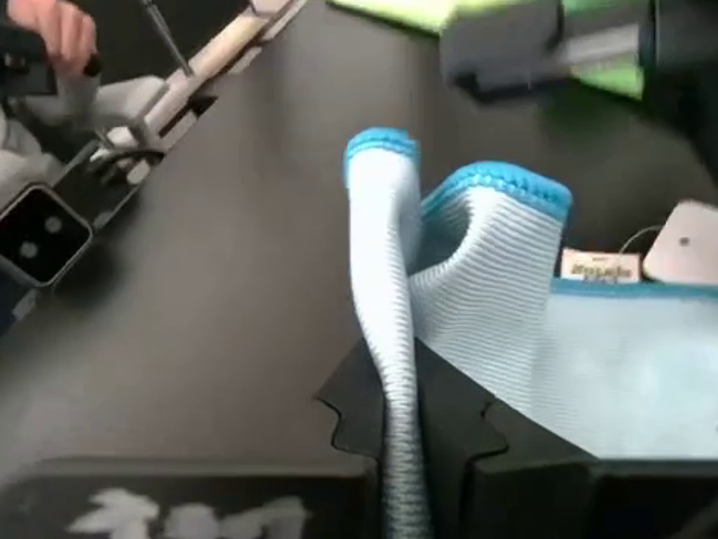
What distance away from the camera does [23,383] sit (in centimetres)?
24.2

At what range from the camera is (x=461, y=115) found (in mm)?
257

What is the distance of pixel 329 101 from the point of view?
1.001ft

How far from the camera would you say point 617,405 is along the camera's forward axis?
5.86 inches

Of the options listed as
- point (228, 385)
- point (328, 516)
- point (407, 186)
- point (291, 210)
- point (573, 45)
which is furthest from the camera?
point (291, 210)

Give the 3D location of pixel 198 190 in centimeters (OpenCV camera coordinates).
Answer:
(-9.6, -4.7, 29.3)

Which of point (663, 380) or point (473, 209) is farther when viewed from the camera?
point (663, 380)

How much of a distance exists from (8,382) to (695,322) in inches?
11.85

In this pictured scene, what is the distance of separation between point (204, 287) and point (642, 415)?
0.616ft

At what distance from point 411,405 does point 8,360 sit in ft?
0.874

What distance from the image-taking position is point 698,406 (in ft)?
0.468

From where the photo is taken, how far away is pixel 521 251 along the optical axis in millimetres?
119

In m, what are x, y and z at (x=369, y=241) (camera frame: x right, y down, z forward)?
(0.002, -0.006, 0.106)

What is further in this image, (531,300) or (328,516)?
(531,300)

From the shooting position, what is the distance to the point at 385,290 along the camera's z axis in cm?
9.9

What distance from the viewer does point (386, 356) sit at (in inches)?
3.49

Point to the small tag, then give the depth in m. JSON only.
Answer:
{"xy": [594, 268], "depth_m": 0.181}
